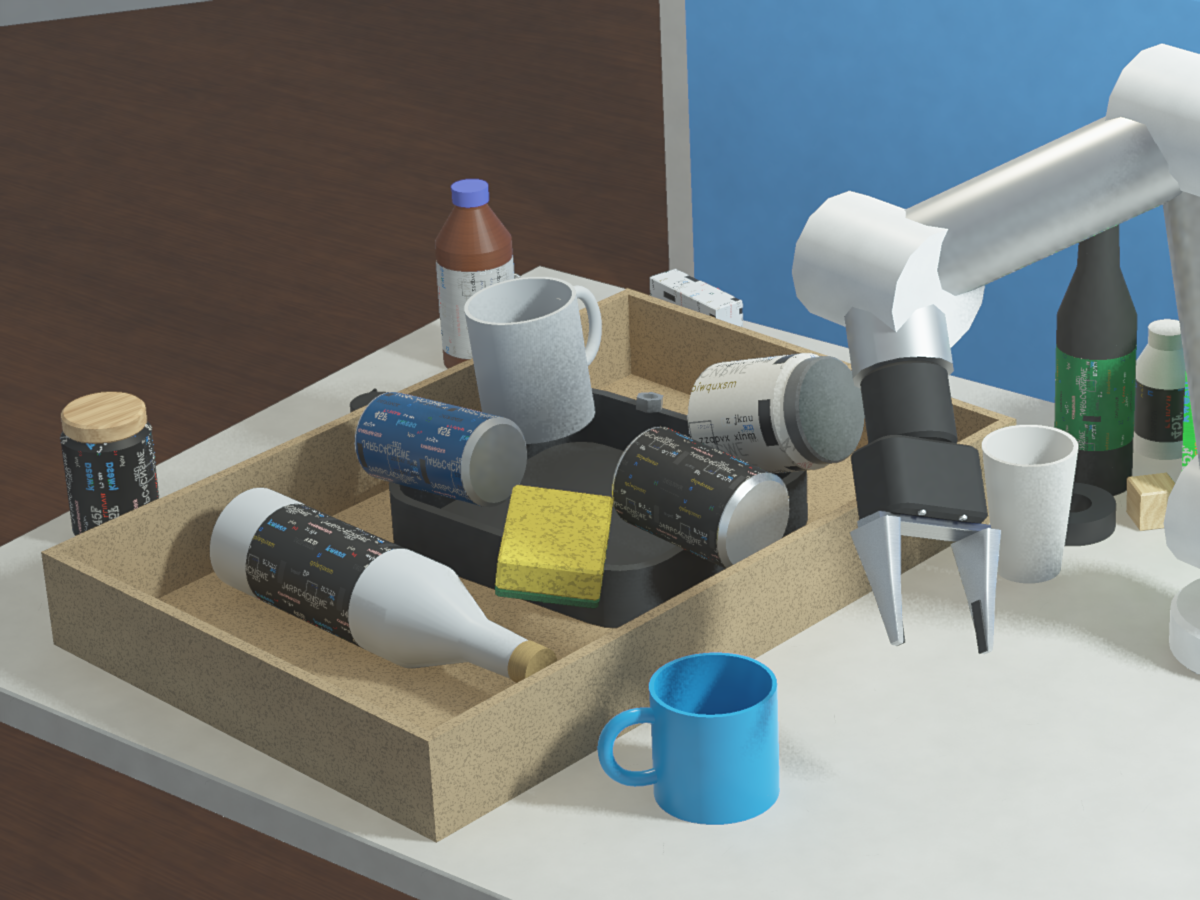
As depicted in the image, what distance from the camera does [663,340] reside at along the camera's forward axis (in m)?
2.595

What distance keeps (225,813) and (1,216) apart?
2840 millimetres

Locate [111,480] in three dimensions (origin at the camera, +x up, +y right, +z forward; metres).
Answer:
(-0.023, -0.365, 2.370)

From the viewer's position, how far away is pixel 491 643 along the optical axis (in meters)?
2.138

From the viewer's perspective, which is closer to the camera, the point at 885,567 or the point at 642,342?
the point at 885,567

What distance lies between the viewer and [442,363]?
8.798 feet

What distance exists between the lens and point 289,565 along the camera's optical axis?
7.332 ft

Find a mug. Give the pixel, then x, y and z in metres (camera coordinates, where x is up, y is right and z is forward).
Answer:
(534, 354), at (0.072, -0.049, 2.378)

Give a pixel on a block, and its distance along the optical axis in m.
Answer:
(1148, 499), 2.341 m

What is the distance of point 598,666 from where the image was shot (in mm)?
2085

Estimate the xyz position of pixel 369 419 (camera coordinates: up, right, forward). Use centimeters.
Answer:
(2.2, -17.0, 233.6)

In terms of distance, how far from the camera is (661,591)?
7.370ft

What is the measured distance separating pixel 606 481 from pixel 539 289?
15.7 cm

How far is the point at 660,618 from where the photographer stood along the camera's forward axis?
2118mm

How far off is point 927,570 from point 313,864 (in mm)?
1051

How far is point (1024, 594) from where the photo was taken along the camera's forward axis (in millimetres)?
2274

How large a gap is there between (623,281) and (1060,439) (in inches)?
87.28

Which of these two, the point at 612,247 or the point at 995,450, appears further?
the point at 612,247

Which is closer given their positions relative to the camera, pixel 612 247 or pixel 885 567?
pixel 885 567
